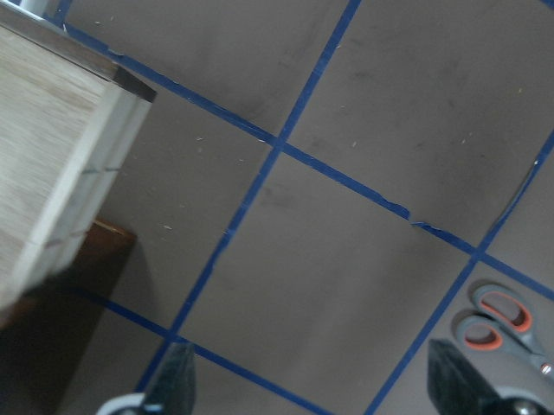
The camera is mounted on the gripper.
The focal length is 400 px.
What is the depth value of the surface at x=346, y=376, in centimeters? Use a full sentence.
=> Looking through the camera, the surface at x=346, y=376 is about 44.7 cm away.
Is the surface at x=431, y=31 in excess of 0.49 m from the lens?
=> No.
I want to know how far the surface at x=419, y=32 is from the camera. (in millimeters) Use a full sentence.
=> From the lens, the surface at x=419, y=32 is about 382 mm away.
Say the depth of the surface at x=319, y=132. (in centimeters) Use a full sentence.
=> Looking through the camera, the surface at x=319, y=132 is about 40.0 cm away.
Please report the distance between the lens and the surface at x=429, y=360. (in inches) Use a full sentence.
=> In this image, the depth of the surface at x=429, y=360 is roughly 5.7 in.
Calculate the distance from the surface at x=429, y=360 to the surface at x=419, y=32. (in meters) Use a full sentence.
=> A straight line from the surface at x=429, y=360 to the surface at x=419, y=32 would be 0.335 m long.
